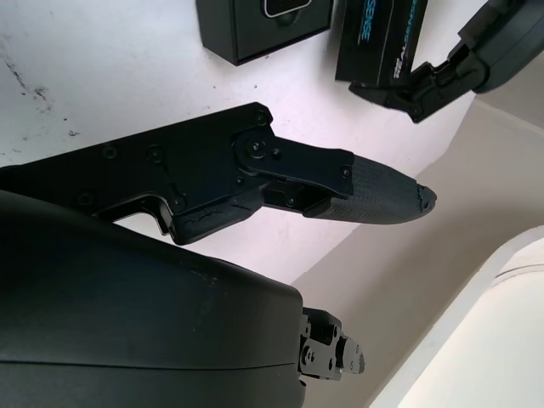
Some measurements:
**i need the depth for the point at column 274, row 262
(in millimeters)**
About 561 mm.

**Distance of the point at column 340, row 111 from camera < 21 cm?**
no

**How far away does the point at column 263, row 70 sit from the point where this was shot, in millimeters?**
Depth: 280 mm.

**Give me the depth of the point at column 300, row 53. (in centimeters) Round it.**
It's 30 cm away.

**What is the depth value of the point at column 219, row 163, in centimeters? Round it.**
Roughly 9 cm from the viewpoint.

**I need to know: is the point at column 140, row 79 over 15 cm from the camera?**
yes

